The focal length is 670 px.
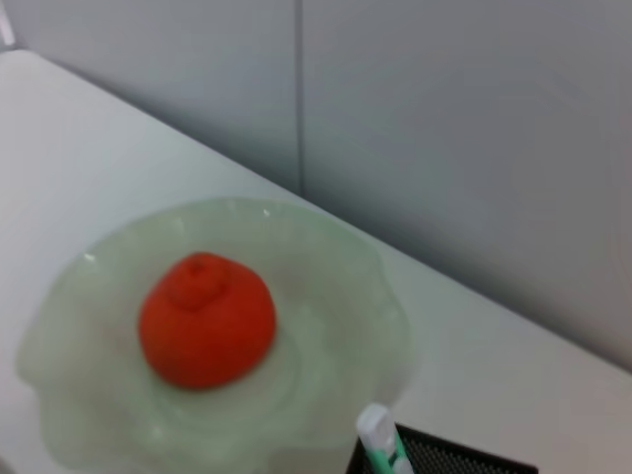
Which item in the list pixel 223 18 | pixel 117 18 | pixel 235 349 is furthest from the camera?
pixel 117 18

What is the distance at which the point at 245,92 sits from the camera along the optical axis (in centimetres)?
55.1

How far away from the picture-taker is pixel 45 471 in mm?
377

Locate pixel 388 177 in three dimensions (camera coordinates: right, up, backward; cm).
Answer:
(5.4, 4.5, -49.9)

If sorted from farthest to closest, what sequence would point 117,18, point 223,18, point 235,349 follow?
point 117,18
point 223,18
point 235,349

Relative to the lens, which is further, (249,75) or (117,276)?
(249,75)

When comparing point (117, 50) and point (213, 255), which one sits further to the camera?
point (117, 50)

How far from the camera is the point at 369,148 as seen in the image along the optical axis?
0.495 m

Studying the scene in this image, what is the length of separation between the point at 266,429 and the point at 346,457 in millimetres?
48

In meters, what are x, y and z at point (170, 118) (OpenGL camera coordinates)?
(-0.138, 0.113, -0.643)

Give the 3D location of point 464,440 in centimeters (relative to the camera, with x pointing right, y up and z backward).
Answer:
(8.6, -11.8, -38.6)

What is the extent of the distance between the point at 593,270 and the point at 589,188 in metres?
0.061

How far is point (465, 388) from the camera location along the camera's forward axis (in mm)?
412

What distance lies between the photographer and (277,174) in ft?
1.916

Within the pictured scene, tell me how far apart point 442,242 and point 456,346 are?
0.091 metres

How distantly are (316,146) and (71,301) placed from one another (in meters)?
0.223

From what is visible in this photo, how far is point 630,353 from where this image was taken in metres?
0.440

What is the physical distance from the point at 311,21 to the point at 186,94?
18.3 cm

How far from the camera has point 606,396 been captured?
0.410 m

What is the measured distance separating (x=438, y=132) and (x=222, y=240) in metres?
0.161

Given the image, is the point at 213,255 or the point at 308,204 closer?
the point at 213,255

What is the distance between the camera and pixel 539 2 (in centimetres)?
35.4

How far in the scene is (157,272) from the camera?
1.422 ft
